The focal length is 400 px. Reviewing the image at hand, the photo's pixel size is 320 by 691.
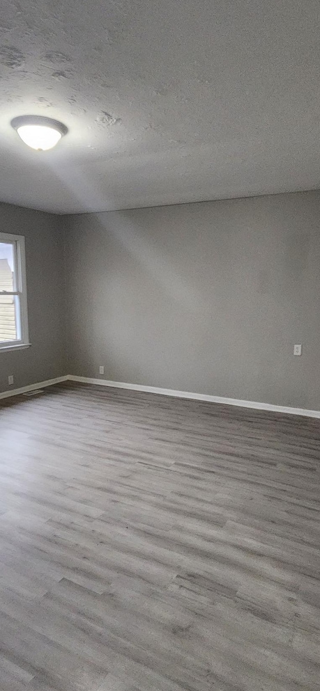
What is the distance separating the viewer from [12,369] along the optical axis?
5.26 meters

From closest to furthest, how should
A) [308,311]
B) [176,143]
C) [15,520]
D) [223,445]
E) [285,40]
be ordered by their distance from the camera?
1. [285,40]
2. [15,520]
3. [176,143]
4. [223,445]
5. [308,311]

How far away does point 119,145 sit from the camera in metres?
2.93

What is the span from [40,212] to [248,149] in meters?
3.44

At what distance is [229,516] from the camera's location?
2467mm

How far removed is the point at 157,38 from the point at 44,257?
425cm

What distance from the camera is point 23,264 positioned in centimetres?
527

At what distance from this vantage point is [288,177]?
3734mm

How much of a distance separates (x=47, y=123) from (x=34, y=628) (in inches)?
107

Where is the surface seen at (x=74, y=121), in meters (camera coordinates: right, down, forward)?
(-0.53, -1.37, 2.51)

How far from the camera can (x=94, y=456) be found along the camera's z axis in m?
3.33

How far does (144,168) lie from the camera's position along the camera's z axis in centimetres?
350

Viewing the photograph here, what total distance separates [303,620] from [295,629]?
7cm

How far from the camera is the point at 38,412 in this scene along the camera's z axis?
4521mm

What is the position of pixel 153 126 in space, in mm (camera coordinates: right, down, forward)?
(-40, -1377, 2594)

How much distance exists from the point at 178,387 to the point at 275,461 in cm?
216

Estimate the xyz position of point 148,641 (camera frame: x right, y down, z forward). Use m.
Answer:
(-0.05, 1.22, 1.57)

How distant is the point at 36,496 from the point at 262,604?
1.61 metres

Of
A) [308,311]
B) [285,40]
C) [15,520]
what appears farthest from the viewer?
[308,311]

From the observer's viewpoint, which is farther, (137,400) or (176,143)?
(137,400)

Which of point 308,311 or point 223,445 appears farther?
point 308,311

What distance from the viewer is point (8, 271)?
519 centimetres

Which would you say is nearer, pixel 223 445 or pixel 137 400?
pixel 223 445
